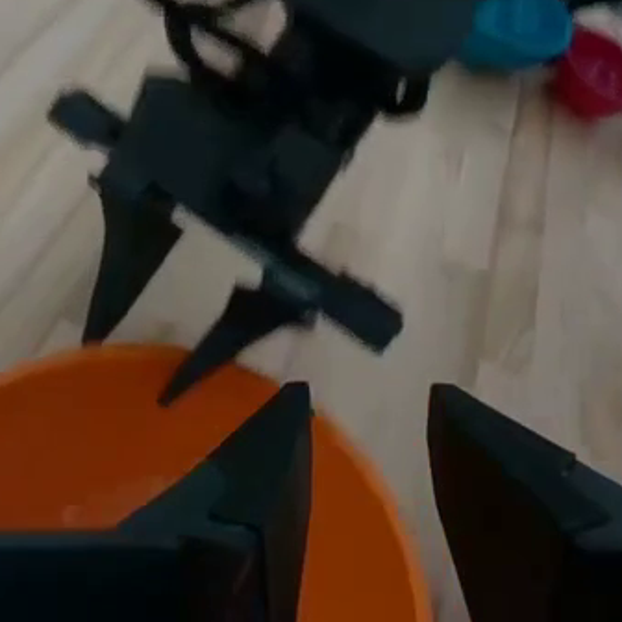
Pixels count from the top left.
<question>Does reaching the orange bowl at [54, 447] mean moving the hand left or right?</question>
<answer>Left.</answer>
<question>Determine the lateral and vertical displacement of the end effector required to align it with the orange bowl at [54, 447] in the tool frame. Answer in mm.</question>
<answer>Left by 134 mm, down by 94 mm.</answer>
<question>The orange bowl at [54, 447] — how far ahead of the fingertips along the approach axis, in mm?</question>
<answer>Approximately 136 mm.</answer>
